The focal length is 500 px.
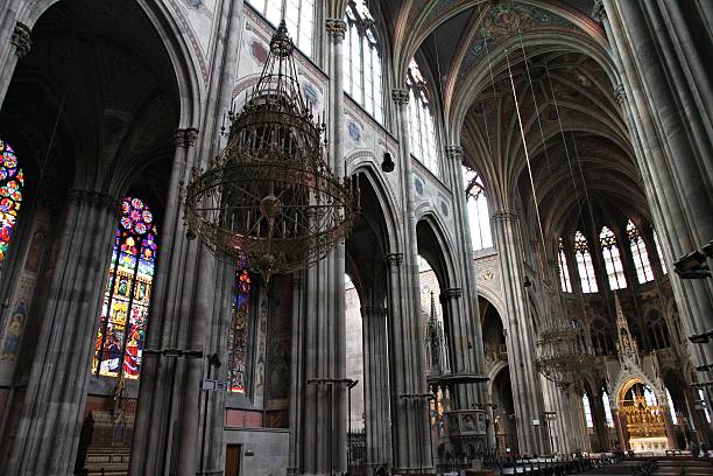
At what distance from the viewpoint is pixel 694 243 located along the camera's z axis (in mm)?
6875

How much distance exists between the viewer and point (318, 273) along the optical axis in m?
10.5

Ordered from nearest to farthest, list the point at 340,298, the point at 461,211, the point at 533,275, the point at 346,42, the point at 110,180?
the point at 340,298 < the point at 110,180 < the point at 346,42 < the point at 461,211 < the point at 533,275

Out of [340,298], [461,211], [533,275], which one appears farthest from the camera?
[533,275]

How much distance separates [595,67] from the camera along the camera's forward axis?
2192 centimetres

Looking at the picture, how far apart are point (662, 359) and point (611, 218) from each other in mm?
10019

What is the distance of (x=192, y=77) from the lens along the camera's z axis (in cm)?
886

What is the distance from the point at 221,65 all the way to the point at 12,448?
8632mm

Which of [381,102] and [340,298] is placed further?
[381,102]

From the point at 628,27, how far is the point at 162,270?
748 centimetres

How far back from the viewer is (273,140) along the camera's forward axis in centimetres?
669

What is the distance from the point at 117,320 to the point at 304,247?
827 centimetres

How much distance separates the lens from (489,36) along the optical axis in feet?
65.7

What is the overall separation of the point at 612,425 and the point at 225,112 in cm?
3111

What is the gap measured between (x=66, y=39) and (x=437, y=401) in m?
19.9

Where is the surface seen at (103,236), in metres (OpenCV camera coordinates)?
(-6.37, -0.04, 12.48)

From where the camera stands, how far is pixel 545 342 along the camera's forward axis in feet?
56.7

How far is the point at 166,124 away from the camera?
41.5 feet

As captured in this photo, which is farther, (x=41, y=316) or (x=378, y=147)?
(x=378, y=147)

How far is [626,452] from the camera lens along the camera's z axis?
2888 centimetres

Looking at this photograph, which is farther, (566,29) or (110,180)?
(566,29)

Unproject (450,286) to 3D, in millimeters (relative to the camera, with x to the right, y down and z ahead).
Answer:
(3270, 1686, 17312)

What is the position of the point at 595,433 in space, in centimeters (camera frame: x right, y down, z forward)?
(1483, 1208, 3075)
